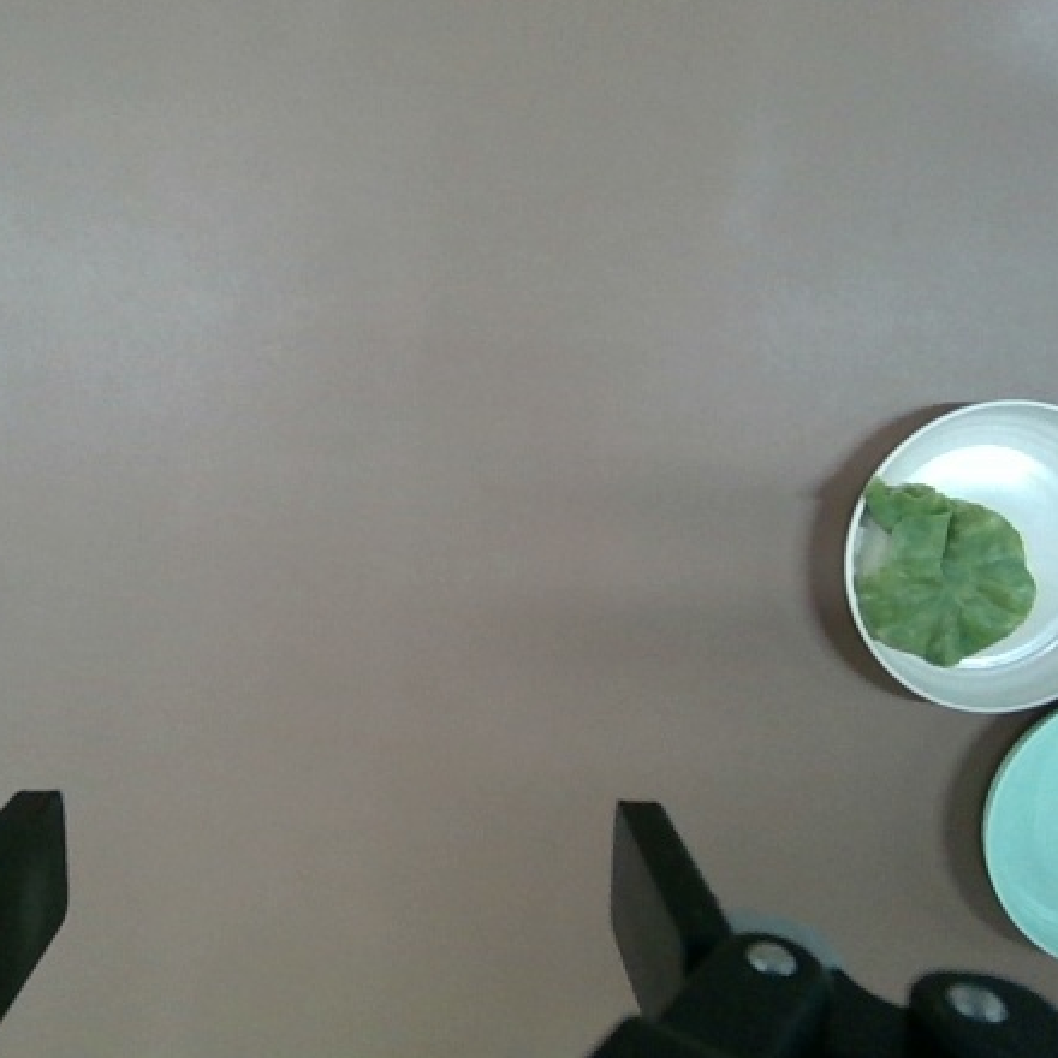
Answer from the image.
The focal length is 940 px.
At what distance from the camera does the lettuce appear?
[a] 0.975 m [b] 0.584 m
[b]
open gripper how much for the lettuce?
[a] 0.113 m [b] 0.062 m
[a]
